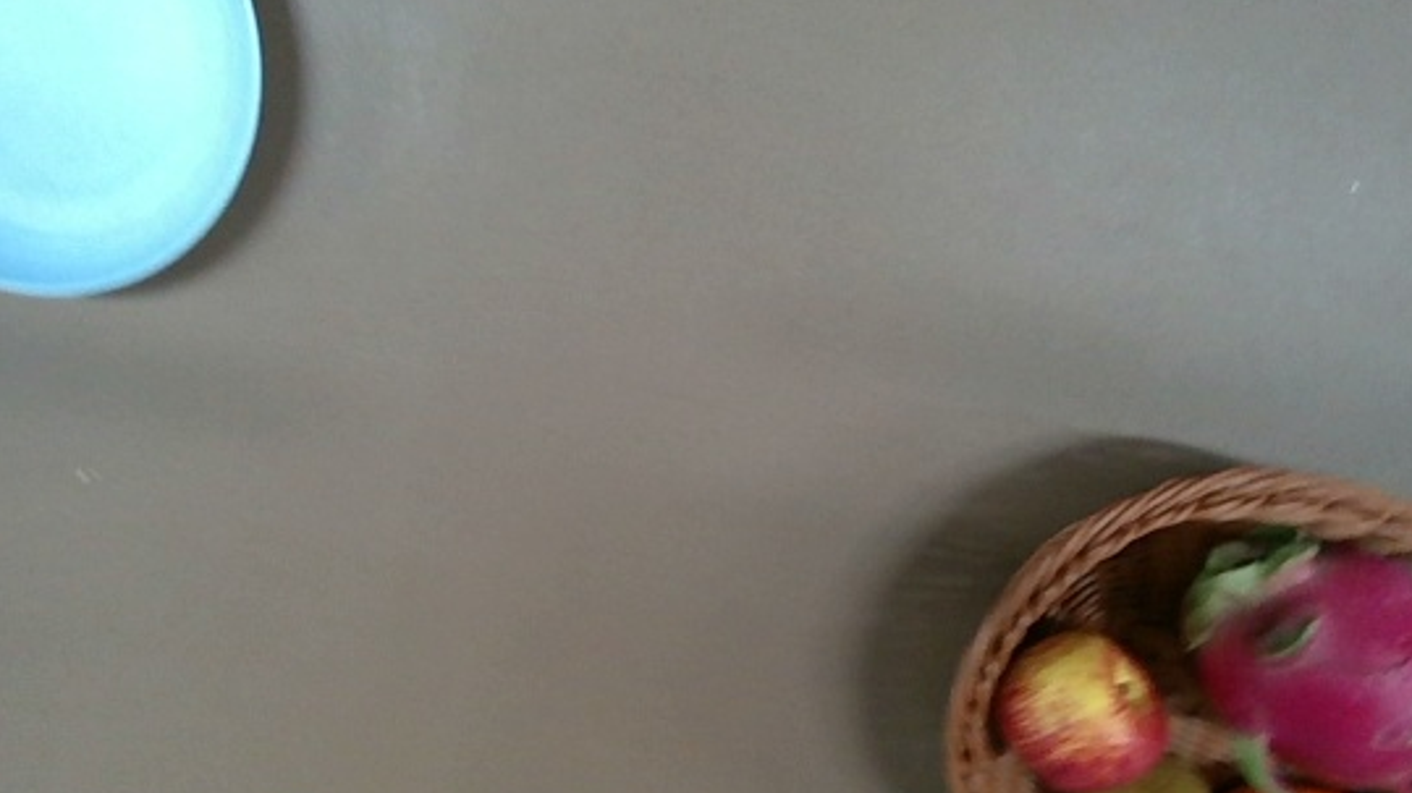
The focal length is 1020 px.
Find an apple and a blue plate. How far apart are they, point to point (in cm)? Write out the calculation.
Apple: at (1077, 710), depth ≈ 44.0 cm
Blue plate: at (48, 45), depth ≈ 41.5 cm
Gap in the image plane ≈ 51.6 cm
Depth gap = 44.0 - 41.5 = 2.5 cm
Straight-line distance = √(gap in the image plane² + depth gap²) = √(51.6² + 2.5²) = 51.7 cm
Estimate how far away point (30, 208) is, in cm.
43.3
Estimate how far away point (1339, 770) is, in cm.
43.1
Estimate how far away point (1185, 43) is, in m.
0.43
